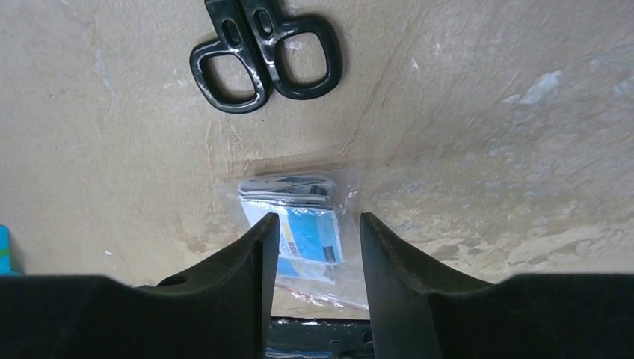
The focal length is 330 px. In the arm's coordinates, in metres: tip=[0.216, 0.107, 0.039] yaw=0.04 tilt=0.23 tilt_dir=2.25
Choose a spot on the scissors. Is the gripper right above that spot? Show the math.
Scissors: pixel (252, 26)
Spot straight below the gripper: (322, 202)
Error right in the image ≈ -0.028 m
Error up in the image ≈ 0.076 m
Image right, in the arm's axes = (cos(yaw), sin(yaw)) = (cos(0.04), sin(0.04)) = (0.999, 0.040)
Image up, in the arm's axes = (-sin(yaw), cos(yaw)) = (-0.040, 0.999)
Move = error right * image right + error up * image up = -0.028 * (0.999, 0.040) + 0.076 * (-0.040, 0.999) = (-0.031, 0.075) m
Goal = tip + move = (0.216, 0.107) + (-0.031, 0.075) = (0.185, 0.182) m
Distance to move = sqrt((-0.031)^2 + 0.075^2) = 0.081 m
Lined up (within 0.02 m)? 0.081 >= 0.02, so no
